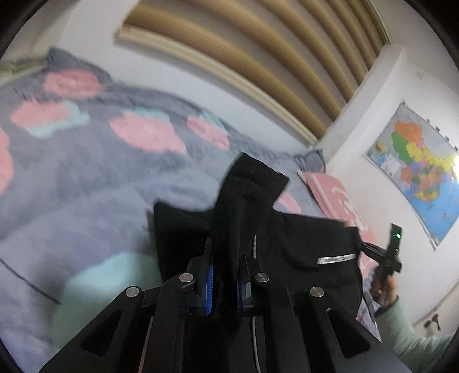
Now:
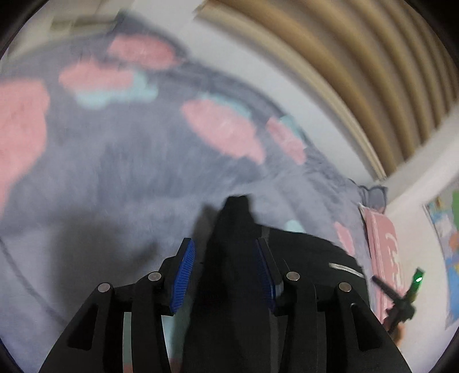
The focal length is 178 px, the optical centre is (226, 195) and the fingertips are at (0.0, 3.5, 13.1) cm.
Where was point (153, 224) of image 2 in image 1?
[101, 207]
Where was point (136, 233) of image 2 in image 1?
[91, 216]
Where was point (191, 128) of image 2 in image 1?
[119, 138]
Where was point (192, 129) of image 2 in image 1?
[120, 138]
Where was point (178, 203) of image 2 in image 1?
[117, 191]
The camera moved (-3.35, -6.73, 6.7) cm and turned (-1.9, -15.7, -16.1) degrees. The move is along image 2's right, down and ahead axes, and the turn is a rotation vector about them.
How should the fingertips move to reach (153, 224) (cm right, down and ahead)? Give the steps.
In image 1: (101, 207)
Lens distortion: too large to triangulate
Depth ≈ 19.4 cm
Right of the camera ≈ -8.4 cm
Down from the camera ≈ 3.4 cm
Offset = (right, down, depth) - fingertips = (-8.4, 3.4, 19.4) - (0.0, 3.5, 13.1) = (-8.4, -0.1, 6.3) cm
Between the fingers? no
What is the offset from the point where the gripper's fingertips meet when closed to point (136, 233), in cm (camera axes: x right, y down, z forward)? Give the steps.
In image 1: (91, 216)
Lens distortion: too large to triangulate
Depth ≈ 17.6 cm
Right of the camera ≈ -9.9 cm
Down from the camera ≈ 4.3 cm
Offset = (right, down, depth) - fingertips = (-9.9, 4.3, 17.6) - (0.0, 3.5, 13.1) = (-9.9, 0.8, 4.5) cm
Between the fingers? no
